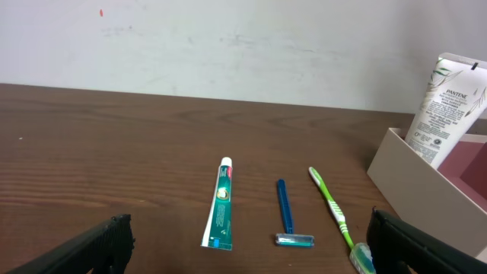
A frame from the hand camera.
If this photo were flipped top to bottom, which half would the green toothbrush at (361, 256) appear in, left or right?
right

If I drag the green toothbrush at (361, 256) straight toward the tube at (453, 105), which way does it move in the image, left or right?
right

